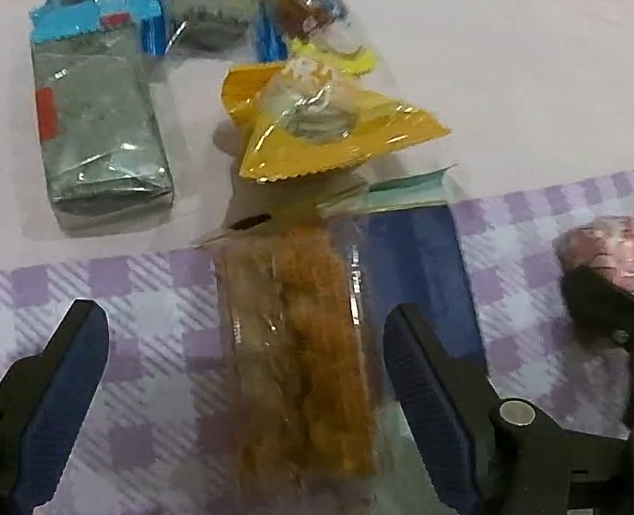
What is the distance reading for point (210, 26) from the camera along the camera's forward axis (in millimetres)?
159

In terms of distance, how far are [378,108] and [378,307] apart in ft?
0.193

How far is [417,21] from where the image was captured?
0.684 ft

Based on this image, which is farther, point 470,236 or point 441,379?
point 470,236

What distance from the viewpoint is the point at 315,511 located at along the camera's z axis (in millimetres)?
143

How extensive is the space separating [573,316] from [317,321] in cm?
11.2

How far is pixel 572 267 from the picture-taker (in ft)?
0.602

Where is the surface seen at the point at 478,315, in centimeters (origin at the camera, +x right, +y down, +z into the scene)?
(5.8, 2.2, 17.6)

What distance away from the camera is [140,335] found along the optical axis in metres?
0.145

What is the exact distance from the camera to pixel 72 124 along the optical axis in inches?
5.09

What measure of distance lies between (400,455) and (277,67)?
0.121 metres

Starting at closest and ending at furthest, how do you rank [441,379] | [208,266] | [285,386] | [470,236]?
1. [441,379]
2. [285,386]
3. [208,266]
4. [470,236]

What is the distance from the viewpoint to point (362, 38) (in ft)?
0.641

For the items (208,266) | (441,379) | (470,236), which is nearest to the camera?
(441,379)

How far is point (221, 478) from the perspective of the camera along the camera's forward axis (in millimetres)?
141

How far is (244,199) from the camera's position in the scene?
0.165 metres

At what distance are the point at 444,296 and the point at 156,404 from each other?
0.093 meters

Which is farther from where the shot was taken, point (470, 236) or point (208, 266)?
point (470, 236)

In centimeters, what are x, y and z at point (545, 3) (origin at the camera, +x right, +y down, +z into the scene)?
(13.6, -13.6, 24.3)

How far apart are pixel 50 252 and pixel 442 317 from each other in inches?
4.87

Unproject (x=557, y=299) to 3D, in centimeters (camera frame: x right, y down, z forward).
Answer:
(9.6, 2.0, 18.8)

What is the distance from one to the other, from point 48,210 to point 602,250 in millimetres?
198

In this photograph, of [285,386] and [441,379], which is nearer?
[441,379]
